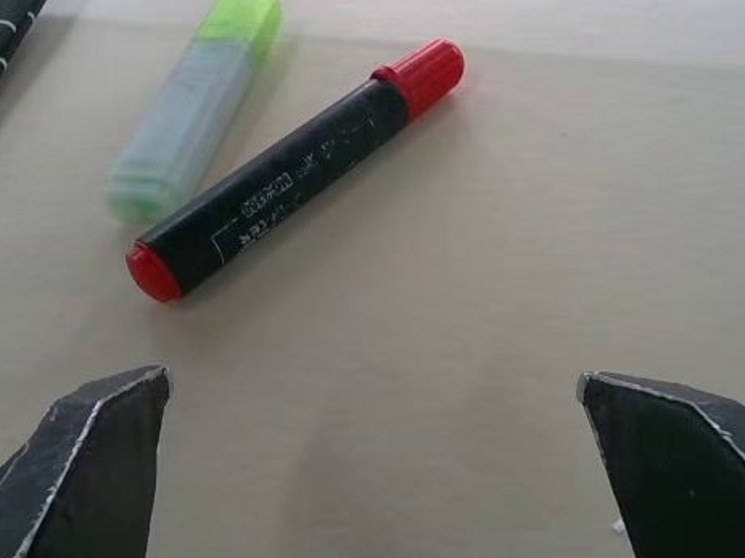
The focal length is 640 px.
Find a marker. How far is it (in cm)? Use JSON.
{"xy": [288, 176], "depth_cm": 17.2}
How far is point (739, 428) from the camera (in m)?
0.070
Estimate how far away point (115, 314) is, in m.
0.167
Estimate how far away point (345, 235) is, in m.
0.175
